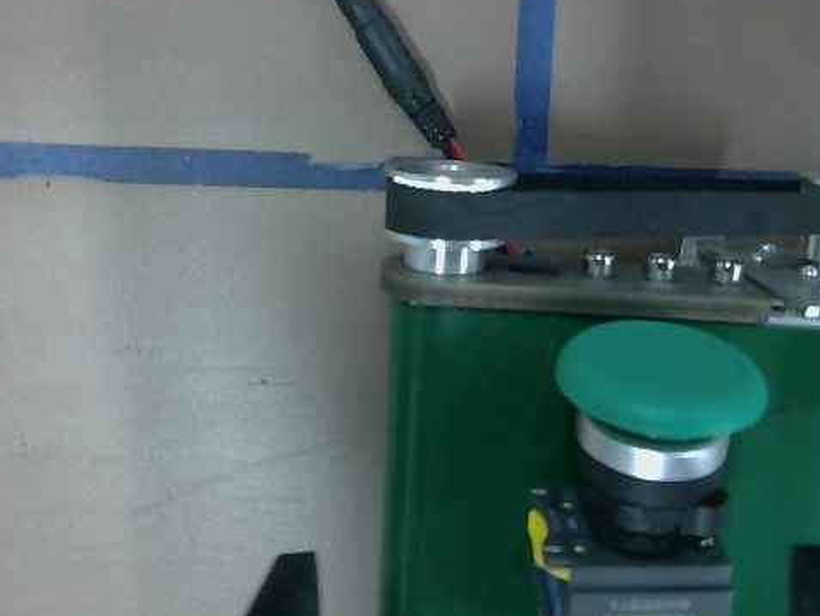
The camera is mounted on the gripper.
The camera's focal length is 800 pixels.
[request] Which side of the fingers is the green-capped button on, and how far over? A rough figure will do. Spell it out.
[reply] right: twenty millimetres
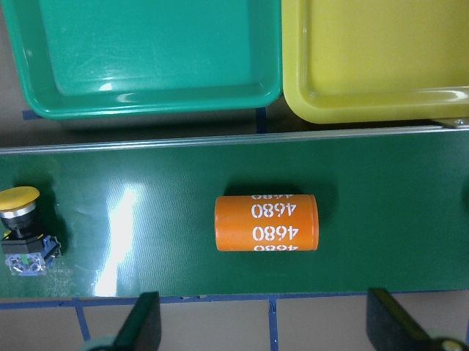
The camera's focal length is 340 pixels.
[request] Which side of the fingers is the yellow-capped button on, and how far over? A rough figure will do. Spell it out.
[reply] left: one hundred ninety-six millimetres
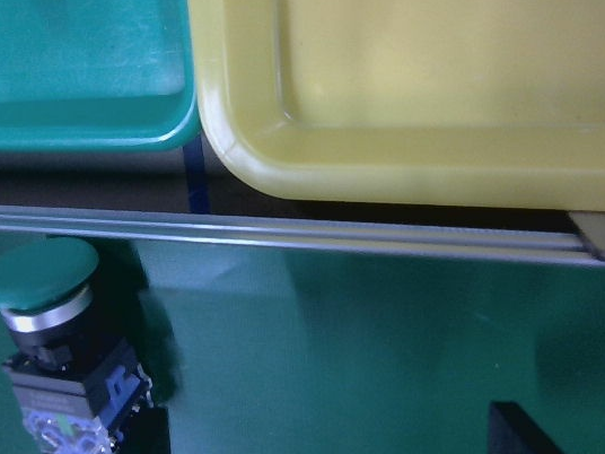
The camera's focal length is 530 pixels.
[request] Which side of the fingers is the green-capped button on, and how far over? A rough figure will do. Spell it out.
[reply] left: one hundred two millimetres
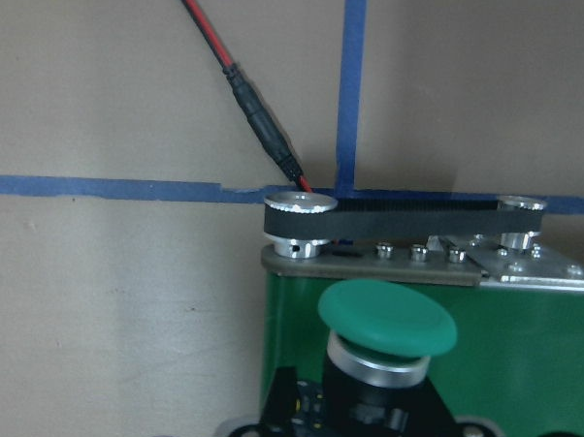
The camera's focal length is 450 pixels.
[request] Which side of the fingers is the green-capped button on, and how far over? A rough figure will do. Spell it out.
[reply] right: ten millimetres
